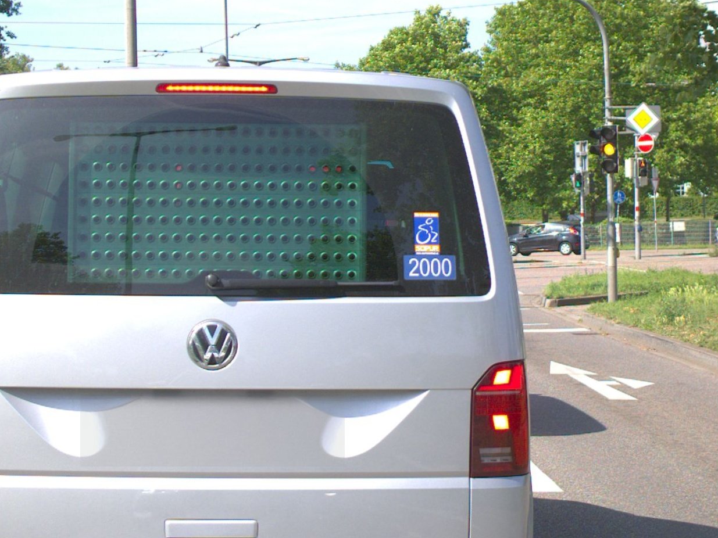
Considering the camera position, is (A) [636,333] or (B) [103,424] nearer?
(B) [103,424]

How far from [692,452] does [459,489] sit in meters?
8.29

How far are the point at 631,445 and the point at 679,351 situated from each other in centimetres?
1035

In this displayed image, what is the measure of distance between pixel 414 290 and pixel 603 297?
101ft

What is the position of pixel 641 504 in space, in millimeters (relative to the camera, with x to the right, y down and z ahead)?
(1542, 1278, 10908)

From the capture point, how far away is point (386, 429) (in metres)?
5.41

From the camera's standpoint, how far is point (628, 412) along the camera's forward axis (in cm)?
1608

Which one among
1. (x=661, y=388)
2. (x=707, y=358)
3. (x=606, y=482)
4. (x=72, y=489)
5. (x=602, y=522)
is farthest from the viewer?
(x=707, y=358)

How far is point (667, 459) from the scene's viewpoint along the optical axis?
13.1 meters

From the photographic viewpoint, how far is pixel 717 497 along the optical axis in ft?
36.9

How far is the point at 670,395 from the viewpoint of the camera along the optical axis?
709 inches

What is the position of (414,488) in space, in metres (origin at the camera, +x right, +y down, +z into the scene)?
(0.15, 0.59, 5.40)

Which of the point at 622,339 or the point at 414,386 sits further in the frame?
the point at 622,339

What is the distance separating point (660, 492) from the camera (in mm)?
11480

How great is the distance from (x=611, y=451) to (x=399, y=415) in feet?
27.5

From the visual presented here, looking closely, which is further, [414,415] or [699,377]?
[699,377]

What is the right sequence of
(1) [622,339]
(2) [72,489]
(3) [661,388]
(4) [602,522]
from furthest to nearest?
(1) [622,339] > (3) [661,388] > (4) [602,522] > (2) [72,489]

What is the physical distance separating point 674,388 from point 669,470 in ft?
21.0

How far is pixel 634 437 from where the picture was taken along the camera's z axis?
14.4 meters

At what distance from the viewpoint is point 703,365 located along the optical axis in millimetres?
22066

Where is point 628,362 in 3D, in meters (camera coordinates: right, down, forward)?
(2.99, 1.03, 22.16)

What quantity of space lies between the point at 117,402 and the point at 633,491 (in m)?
6.63

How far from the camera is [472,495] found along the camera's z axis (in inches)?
214
